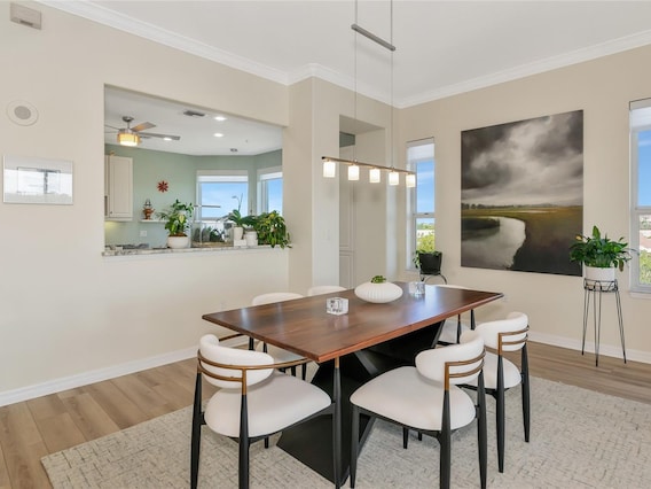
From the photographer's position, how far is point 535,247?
4.36m

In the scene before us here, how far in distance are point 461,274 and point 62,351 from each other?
4.23 metres

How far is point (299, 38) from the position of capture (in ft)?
12.5

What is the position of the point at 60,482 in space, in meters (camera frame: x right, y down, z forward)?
(-1.34, 1.20, 2.04)

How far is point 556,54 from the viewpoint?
411 cm

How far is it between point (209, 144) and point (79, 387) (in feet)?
17.1

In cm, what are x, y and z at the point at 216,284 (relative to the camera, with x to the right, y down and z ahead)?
(-114, 41, 419)

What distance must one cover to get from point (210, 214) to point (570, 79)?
6.86 meters

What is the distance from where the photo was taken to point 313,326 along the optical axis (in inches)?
83.7

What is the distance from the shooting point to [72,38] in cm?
318

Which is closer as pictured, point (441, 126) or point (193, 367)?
point (193, 367)

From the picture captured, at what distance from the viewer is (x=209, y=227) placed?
8545 millimetres

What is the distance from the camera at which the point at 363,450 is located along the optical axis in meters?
2.32

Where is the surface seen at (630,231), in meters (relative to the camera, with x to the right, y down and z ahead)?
(2.93, -0.13, 3.82)

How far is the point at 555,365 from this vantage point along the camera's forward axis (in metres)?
3.67

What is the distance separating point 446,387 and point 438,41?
3.37m

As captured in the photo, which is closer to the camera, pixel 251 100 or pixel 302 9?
pixel 302 9

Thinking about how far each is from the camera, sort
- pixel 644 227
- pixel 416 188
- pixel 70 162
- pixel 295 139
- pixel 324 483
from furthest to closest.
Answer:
pixel 416 188 > pixel 295 139 > pixel 644 227 > pixel 70 162 > pixel 324 483

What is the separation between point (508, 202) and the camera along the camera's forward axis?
15.0ft

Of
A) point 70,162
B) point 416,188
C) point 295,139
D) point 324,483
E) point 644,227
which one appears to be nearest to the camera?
point 324,483

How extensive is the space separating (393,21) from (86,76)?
2.59 m

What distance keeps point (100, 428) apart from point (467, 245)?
4.12m
